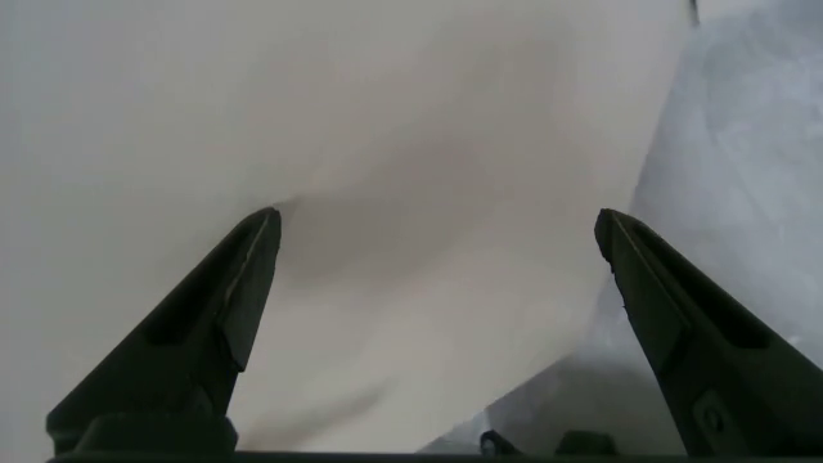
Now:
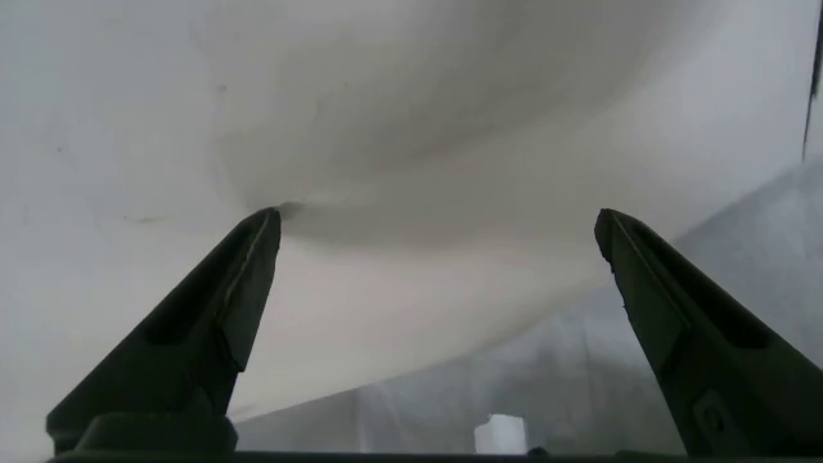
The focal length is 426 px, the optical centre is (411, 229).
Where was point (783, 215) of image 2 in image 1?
[693, 91]
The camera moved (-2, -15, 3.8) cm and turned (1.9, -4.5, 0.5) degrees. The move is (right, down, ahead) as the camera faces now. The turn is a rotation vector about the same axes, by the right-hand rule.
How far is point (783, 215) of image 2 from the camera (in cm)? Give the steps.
In image 1: (693, 91)
Lens distortion: small
Corrected for the turn = (693, 91) rotated by (-1.9, 4.5, -0.5) degrees = (739, 96)
Shift in y = 96 - 215 = -119 px
Pixels from centre = 96 - 229 = -133 px
Depth = (focal length · move down - pixels from centre · move ahead) / shift = (426 · (-15) - (-133) · 3.8) / (-119) = (-6390 - (-505.4)) / (-119) = -5884.6 / (-119) = 49.5 cm
